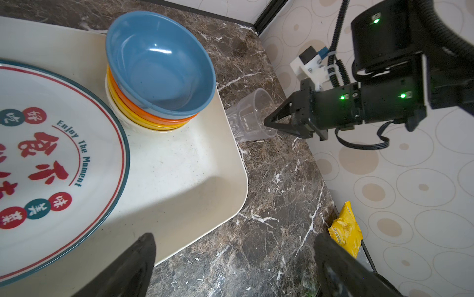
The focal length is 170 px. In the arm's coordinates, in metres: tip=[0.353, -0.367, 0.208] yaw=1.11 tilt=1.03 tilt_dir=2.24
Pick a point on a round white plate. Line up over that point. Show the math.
Round white plate: pixel (65, 155)
Spot straight below the gripper: (156, 235)
Offset right in the picture: about -0.117 m
Offset up in the picture: about 0.081 m
Picture right, in the arm's axes = (cos(yaw), sin(yaw)) = (cos(1.11), sin(1.11)) = (0.445, 0.896)
Picture up, in the arm's axes = (-sin(yaw), cos(yaw)) = (-0.896, 0.445)
Move = offset right * picture right + offset up * picture up = -0.117 * (0.445, 0.896) + 0.081 * (-0.896, 0.445) = (-0.125, -0.069) m
Target = tip + move = (0.353, -0.367) + (-0.125, -0.069) = (0.228, -0.436) m
Distance to move = sqrt((-0.125)^2 + (-0.069)^2) = 0.143 m
Lined up before the move (within 0.02 m)? 0.143 >= 0.02, so no
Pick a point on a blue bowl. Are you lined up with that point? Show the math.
Blue bowl: pixel (162, 68)
Spot straight below the gripper: (156, 235)
Offset right in the picture: about -0.046 m (measured in the arm's xy plane; from this camera angle, the point appears right of the landing spot)
Offset up in the picture: about 0.189 m
Picture right, in the arm's axes = (cos(yaw), sin(yaw)) = (cos(1.11), sin(1.11)) = (0.445, 0.896)
Picture up, in the arm's axes = (-sin(yaw), cos(yaw)) = (-0.896, 0.445)
Move = offset right * picture right + offset up * picture up = -0.046 * (0.445, 0.896) + 0.189 * (-0.896, 0.445) = (-0.190, 0.043) m
Target = tip + move = (0.353, -0.367) + (-0.190, 0.043) = (0.163, -0.324) m
Distance to move = sqrt((-0.190)^2 + 0.043^2) = 0.195 m
Lined up (within 0.02 m)? 0.195 >= 0.02, so no
